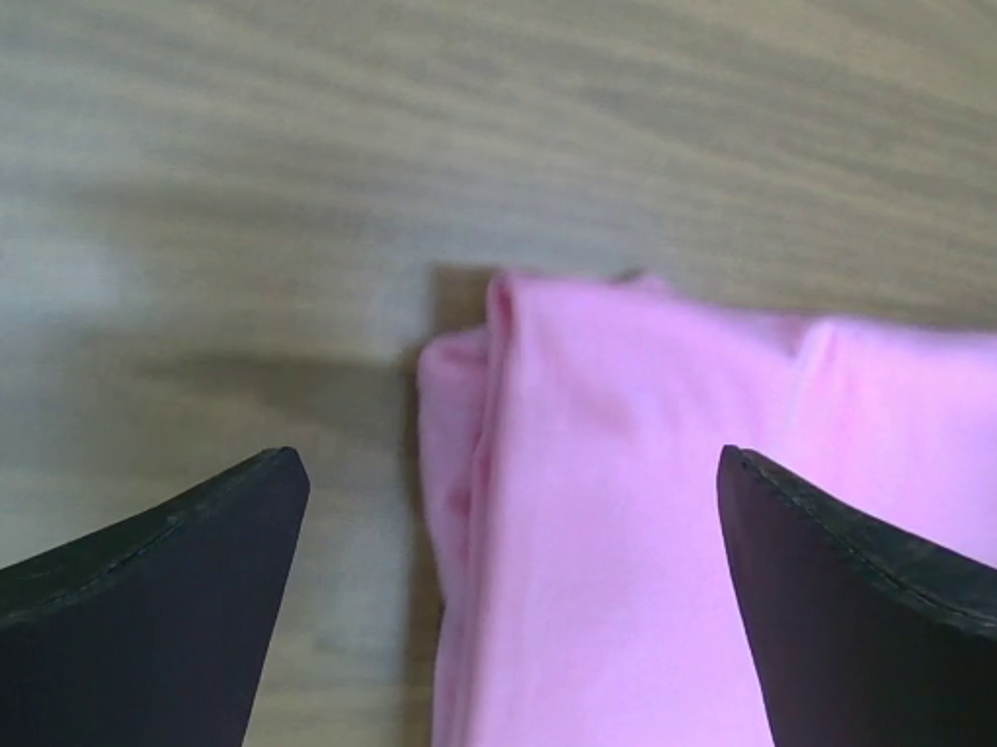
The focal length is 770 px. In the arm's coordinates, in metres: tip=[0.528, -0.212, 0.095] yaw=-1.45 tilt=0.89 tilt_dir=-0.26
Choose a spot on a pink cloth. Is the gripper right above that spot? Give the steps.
Pink cloth: pixel (601, 710)
Where the gripper would land: (413, 419)
Error right in the image ≈ 0.058 m
Error up in the image ≈ -0.097 m
Image right, in the arm's axes = (cos(yaw), sin(yaw)) = (cos(-1.45), sin(-1.45)) = (0.121, -0.993)
Image up, in the arm's axes = (-sin(yaw), cos(yaw)) = (0.993, 0.121)
Move = error right × image right + error up × image up = 0.058 × (0.121, -0.993) + (-0.097) × (0.993, 0.121) = (-0.089, -0.069) m
Target = tip + move = (0.528, -0.212) + (-0.089, -0.069) = (0.439, -0.281) m
Length of the move = √((-0.089)² + (-0.069)²) = 0.113 m
Lined up (within 0.02 m)? 0.113 ≥ 0.02, so no
